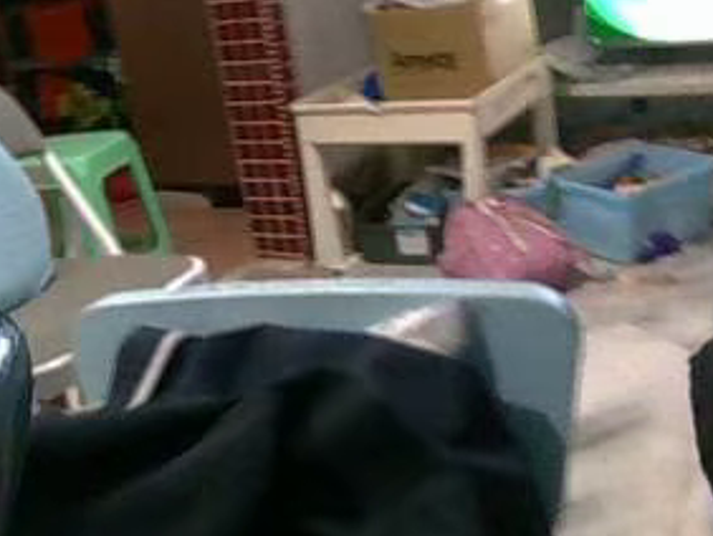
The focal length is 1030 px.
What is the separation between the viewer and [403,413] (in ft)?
1.808

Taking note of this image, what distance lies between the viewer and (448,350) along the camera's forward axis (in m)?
0.619

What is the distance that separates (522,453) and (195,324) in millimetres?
236

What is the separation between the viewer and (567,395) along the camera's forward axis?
0.637 meters

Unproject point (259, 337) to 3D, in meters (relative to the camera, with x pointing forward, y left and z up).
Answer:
(0.634, 0.061, -0.043)

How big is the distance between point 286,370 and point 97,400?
0.655 ft

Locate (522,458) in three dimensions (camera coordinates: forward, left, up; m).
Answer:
(0.591, -0.094, -0.109)

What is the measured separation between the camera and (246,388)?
0.601 m

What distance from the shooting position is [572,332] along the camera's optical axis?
2.063ft

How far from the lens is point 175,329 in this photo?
70.0 cm

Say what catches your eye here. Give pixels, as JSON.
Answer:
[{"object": "garment", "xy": [284, 529]}]

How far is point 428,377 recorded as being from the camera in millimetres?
583

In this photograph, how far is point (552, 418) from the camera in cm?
64.2

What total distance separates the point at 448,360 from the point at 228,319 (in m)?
0.164
